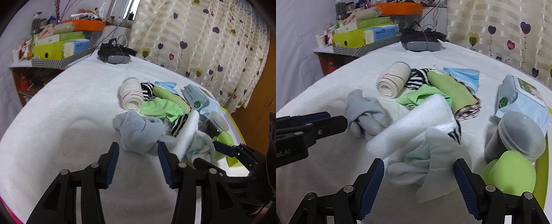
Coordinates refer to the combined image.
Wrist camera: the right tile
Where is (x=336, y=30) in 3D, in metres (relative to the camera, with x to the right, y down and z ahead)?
(-0.357, -0.387, 0.489)

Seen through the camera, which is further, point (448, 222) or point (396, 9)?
point (396, 9)

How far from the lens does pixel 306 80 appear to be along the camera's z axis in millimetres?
847

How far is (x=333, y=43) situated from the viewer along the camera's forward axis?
0.72m

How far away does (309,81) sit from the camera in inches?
34.53

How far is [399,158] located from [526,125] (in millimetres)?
159

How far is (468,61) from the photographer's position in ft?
1.35

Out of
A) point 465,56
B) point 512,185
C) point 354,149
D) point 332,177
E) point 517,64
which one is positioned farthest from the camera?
point 517,64

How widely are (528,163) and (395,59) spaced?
408mm

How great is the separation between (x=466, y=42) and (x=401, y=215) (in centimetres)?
72.2

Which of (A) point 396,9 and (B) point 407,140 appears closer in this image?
(B) point 407,140

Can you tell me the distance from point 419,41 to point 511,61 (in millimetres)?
500

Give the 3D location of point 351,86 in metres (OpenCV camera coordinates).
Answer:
(-0.140, -0.060, 0.288)

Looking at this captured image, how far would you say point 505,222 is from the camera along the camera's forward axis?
9.3 cm

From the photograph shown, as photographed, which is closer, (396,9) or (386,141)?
(386,141)

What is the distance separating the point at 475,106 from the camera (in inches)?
7.64

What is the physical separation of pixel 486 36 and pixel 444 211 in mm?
709

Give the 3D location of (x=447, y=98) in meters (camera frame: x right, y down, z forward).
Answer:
(0.049, -0.019, 0.197)

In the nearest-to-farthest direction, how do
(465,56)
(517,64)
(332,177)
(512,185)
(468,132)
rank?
(512,185)
(332,177)
(468,132)
(465,56)
(517,64)

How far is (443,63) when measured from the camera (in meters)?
0.38

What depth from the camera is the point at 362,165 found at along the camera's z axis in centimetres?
15.4

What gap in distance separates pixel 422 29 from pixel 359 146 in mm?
459

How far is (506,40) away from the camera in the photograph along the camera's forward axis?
50.1cm
